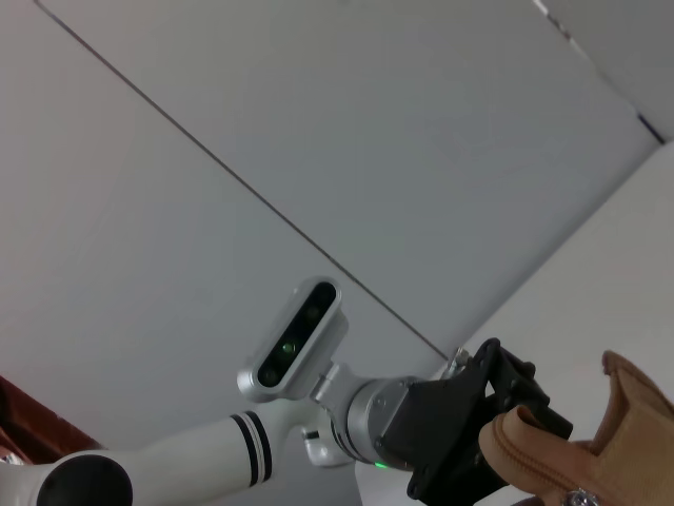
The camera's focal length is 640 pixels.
**Question:** What's the depth of pixel (266, 372) in this frame?
**Answer:** Approximately 42.6 cm.

**Question:** What's the depth of pixel (411, 202) in this frame?
**Answer:** Approximately 82.4 cm.

**Question:** What's the depth of pixel (333, 210) in this frame?
**Answer:** Approximately 81.1 cm.

**Question:** What's the depth of pixel (534, 96) in this frame?
**Answer:** Approximately 81.8 cm.

